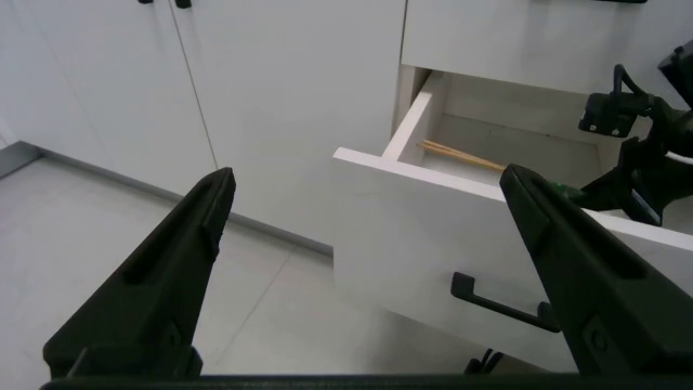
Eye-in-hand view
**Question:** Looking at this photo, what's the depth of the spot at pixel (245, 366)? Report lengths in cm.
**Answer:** Around 70.7 cm

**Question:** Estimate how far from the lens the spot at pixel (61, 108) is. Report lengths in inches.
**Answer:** Around 34.8 in

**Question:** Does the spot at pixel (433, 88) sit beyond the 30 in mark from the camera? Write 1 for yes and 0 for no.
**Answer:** 0

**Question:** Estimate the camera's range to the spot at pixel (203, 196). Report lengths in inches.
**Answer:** Around 4.4 in

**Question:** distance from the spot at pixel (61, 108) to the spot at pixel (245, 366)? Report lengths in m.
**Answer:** Around 0.778 m

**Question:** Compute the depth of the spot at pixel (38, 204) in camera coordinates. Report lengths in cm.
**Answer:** Around 100.6 cm

